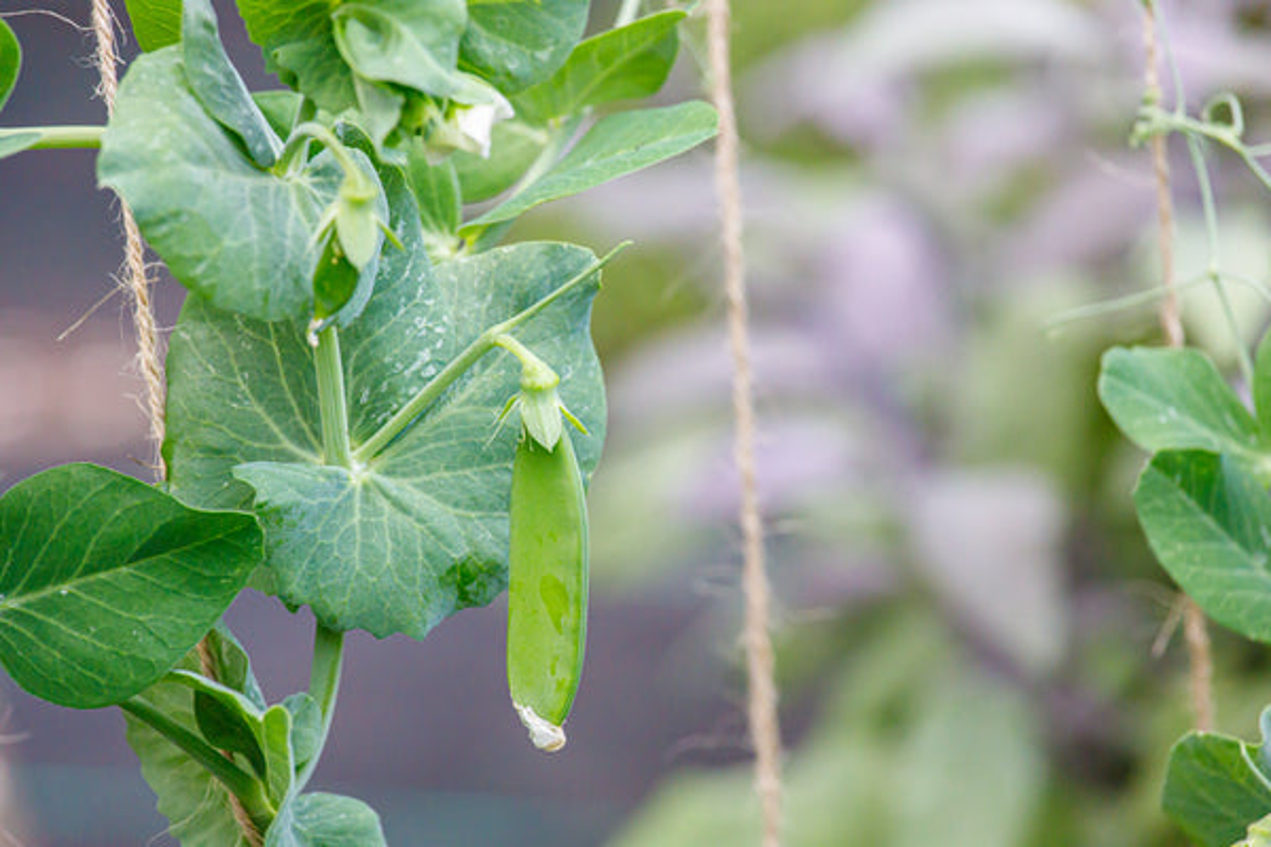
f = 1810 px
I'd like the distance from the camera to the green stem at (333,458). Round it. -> The distance from the camera to the green stem at (333,458) is 34 cm.
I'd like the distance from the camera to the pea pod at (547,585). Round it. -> The distance from the camera to the pea pod at (547,585) is 32 cm.
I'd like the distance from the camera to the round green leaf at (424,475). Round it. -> The distance from the camera to the round green leaf at (424,475) is 35 cm.
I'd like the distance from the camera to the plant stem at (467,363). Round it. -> The distance from the camera to the plant stem at (467,363) is 33 cm.
